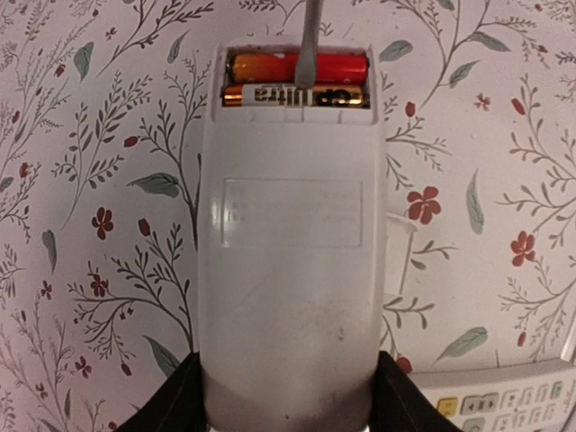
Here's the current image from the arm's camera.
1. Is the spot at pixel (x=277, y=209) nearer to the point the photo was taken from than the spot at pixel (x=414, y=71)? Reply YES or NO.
YES
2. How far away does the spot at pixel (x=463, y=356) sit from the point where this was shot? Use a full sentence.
The spot at pixel (x=463, y=356) has a depth from the camera of 125 millimeters.
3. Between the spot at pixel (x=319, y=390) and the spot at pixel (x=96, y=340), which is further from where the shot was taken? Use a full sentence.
Of the two, the spot at pixel (x=96, y=340) and the spot at pixel (x=319, y=390), the farther is the spot at pixel (x=96, y=340).
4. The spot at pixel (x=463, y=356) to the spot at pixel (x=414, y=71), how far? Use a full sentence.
The spot at pixel (x=414, y=71) lies at a distance from the spot at pixel (x=463, y=356) of about 149 millimeters.
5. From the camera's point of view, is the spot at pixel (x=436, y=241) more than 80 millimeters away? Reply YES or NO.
YES
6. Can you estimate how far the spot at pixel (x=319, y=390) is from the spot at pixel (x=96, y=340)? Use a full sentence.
A straight line from the spot at pixel (x=96, y=340) to the spot at pixel (x=319, y=390) would be 140 millimeters long.
